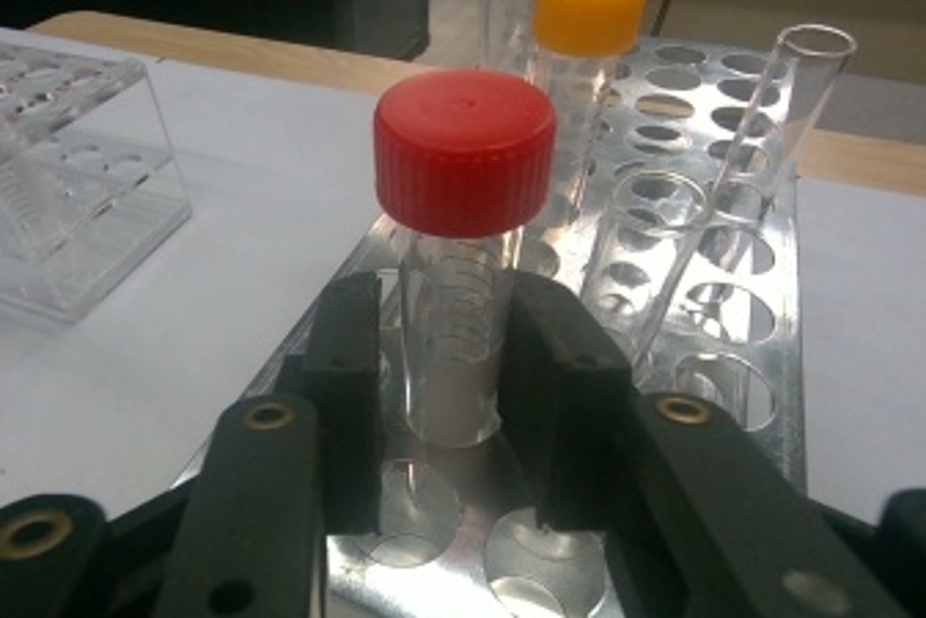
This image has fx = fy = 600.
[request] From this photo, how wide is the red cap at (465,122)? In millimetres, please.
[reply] I'd estimate 20 mm.
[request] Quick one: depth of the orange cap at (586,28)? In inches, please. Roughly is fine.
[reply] Around 4 in.
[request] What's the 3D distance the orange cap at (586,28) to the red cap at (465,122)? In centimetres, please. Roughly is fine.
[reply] Close to 7 cm.
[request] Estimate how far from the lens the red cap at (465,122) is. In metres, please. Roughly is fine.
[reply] Looks like 0.06 m.
